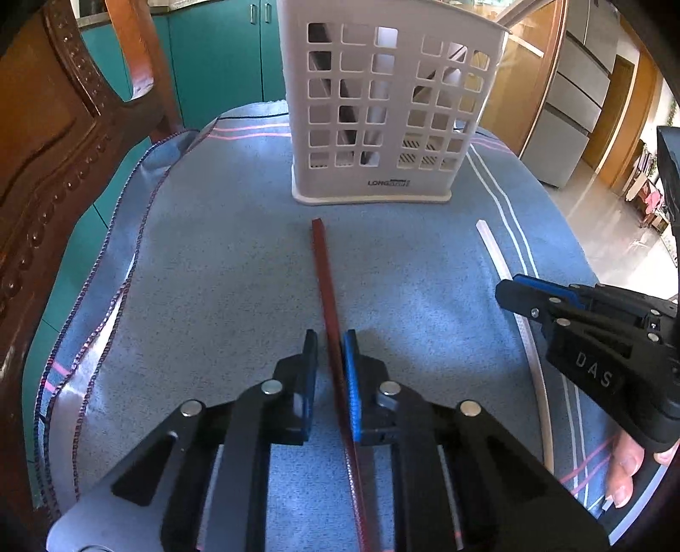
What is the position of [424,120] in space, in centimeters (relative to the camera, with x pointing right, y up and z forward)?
(6.2, 9.9, 13.9)

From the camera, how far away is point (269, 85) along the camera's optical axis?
0.92 metres

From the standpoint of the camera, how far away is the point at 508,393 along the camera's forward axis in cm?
10.7

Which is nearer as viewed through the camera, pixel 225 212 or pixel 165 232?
pixel 165 232

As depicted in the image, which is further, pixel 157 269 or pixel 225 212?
pixel 225 212

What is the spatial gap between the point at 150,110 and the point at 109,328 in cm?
18.6

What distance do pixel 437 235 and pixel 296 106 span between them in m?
0.13

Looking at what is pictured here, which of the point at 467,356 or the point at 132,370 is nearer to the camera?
the point at 132,370

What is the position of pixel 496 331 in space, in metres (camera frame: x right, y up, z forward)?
(0.099, -0.034, 0.128)

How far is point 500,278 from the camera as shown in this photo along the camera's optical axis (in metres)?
0.15

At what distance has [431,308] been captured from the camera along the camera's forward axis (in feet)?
0.45

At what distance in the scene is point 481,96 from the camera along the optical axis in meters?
0.12

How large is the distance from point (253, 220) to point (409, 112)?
0.12 m

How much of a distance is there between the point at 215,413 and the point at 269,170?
0.628 feet

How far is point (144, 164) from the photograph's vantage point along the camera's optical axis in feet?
0.60

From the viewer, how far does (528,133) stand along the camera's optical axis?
1.698 feet

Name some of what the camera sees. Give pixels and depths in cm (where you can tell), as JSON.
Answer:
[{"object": "carved wooden chair", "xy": [51, 149]}, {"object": "white slotted utensil basket", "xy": [374, 106], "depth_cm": 13.0}, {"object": "dark red chopstick", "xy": [323, 272], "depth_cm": 15.0}]

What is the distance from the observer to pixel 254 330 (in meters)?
0.13
